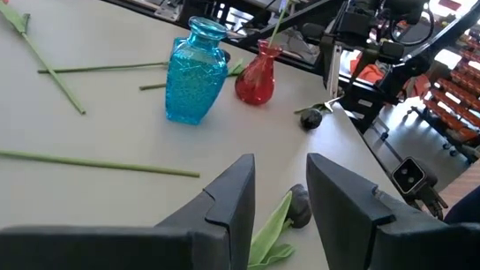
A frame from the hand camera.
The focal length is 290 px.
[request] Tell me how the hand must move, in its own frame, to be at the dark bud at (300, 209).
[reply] I'd say 3.7 cm to the right, 12.4 cm down and 14.1 cm forward.
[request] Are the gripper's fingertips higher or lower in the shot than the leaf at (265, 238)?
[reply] The gripper's fingertips are higher in the shot.
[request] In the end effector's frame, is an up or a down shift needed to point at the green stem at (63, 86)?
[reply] For pointing at the green stem at (63, 86), the required vertical shift in the gripper frame is down.
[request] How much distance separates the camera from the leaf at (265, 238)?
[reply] Its depth is about 24.6 cm.
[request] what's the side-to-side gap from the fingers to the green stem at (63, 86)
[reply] Best guess: 23.9 cm to the left.
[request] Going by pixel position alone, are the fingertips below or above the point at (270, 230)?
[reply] The fingertips appear above the point at (270, 230) in the shot.
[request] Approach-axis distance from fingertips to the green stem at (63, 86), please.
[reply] About 23.6 cm, forward only.
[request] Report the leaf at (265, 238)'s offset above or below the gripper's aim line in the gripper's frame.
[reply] Around 12.4 cm down, I think.
